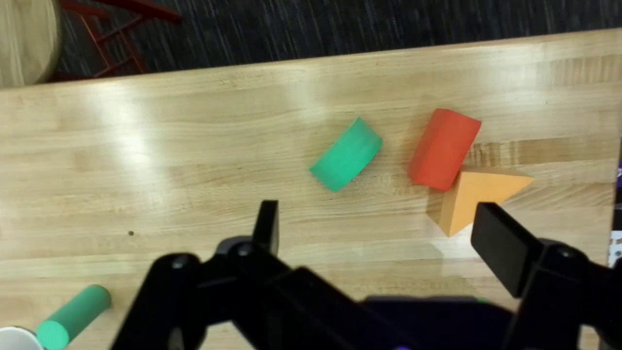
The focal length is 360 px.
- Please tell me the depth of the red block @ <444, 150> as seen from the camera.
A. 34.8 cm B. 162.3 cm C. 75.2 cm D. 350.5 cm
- A
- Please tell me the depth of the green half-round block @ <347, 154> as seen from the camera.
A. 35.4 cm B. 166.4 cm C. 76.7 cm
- A
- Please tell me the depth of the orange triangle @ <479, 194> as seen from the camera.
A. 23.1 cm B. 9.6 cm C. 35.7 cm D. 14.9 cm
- C
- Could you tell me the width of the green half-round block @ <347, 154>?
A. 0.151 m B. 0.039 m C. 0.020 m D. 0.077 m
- B
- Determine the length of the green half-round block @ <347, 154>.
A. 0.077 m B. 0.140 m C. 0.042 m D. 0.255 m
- A
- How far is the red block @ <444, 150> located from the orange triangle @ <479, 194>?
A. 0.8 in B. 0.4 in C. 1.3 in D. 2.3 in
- D
